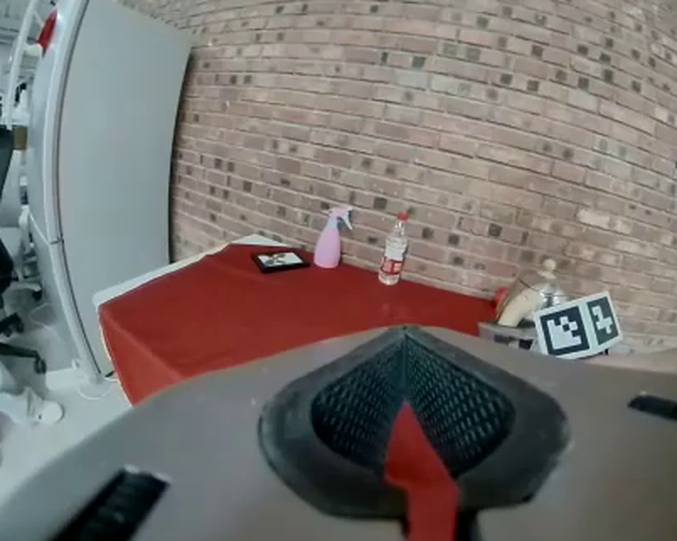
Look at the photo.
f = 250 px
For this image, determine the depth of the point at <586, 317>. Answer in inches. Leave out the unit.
8.0
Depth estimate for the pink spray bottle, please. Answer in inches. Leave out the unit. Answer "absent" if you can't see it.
31.2
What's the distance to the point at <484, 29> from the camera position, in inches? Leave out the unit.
17.2
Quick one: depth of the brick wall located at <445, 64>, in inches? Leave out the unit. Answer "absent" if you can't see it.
20.8
